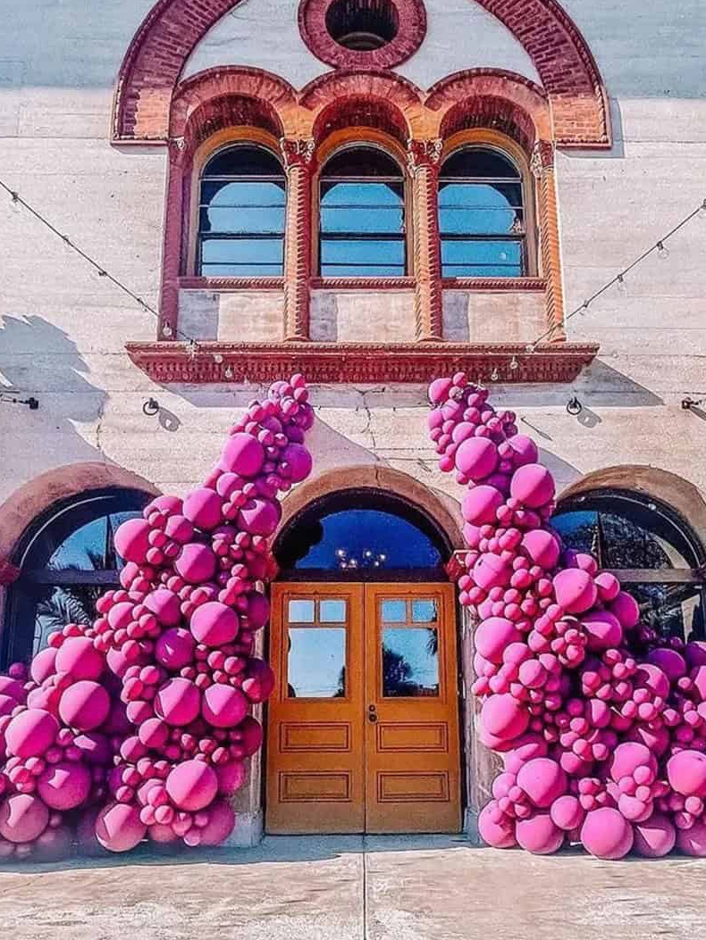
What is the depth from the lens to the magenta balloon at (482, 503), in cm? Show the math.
Edge pixels: (461, 503), (503, 503)
Physical size across the view ≈ 29.1 cm
Apparent size = 503 − 461 = 42 px
Focal length ≈ 880 px
Distance = focal length × physical size ÷ apparent size = 880 × 29.1 ÷ 42 = 609.7 cm
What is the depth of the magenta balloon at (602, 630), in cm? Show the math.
Edge pixels: (583, 629), (622, 629)
Physical size across the view ≈ 25.8 cm
Apparent size = 622 − 583 = 39 px
Distance = focal length × physical size ÷ apparent size = 880 × 25.8 ÷ 39 = 582.2 cm
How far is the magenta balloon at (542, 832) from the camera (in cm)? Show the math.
Edge pixels: (515, 835), (564, 835)
Physical size across the view ≈ 31.9 cm
Apparent size = 564 − 515 = 49 px
Distance = focal length × physical size ÷ apparent size = 880 × 31.9 ÷ 49 = 572.9 cm
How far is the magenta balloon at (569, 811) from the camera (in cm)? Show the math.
Edge pixels: (559, 797), (576, 830)
Physical size across the view ≈ 23.9 cm
Apparent size = √((576 − 559)² + (830 − 797)²) = 37 px
Distance = focal length × physical size ÷ apparent size = 880 × 23.9 ÷ 37 = 568.4 cm
